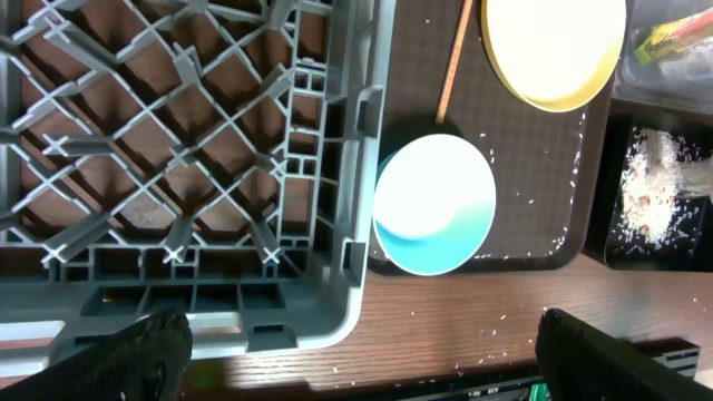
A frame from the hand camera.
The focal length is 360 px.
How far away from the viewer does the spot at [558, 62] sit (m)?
0.383 m
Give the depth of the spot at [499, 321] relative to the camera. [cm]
41.4 cm
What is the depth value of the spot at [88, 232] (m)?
0.226 m
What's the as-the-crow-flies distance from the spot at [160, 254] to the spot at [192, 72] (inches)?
5.5 in
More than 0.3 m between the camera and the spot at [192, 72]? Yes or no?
no
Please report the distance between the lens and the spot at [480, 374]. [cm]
41.5 cm
